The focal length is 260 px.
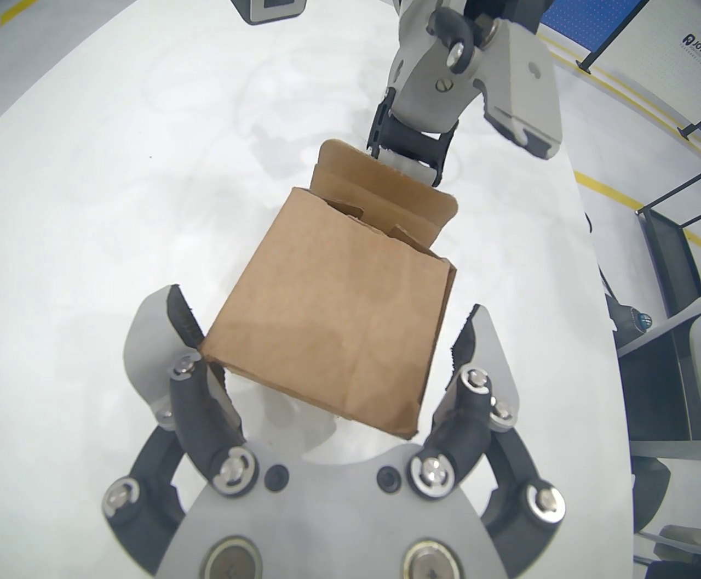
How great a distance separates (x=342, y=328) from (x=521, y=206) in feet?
0.982

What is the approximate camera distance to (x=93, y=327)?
0.145 meters

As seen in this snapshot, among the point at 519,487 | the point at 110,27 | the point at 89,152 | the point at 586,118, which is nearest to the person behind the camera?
the point at 519,487

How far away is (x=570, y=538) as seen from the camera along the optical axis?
169 millimetres

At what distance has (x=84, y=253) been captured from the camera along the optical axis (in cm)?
15.7

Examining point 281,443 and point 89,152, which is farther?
point 89,152

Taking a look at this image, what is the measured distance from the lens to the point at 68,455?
12.1cm

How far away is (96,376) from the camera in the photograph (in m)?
0.137

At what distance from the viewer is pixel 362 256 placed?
0.117 metres

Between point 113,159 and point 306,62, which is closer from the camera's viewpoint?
point 113,159

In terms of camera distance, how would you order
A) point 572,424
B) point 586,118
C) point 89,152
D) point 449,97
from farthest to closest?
point 586,118 → point 572,424 → point 89,152 → point 449,97

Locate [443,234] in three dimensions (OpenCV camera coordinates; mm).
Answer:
(100, -55, 241)

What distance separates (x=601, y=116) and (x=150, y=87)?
2.966 metres

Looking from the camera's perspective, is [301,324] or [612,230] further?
[612,230]

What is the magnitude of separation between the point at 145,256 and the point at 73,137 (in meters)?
0.121

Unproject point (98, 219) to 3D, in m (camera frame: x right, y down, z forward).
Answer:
(-0.158, -0.050, 0.166)

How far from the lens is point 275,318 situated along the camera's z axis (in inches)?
3.85

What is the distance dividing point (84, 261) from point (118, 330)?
5.2 cm

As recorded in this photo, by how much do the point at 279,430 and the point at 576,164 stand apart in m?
2.135

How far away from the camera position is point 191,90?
0.737ft

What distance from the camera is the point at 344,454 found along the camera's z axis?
0.512 ft

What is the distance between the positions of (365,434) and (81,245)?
21.7 centimetres

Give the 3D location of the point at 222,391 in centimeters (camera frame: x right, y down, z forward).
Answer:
(-3.6, 3.1, 8.3)
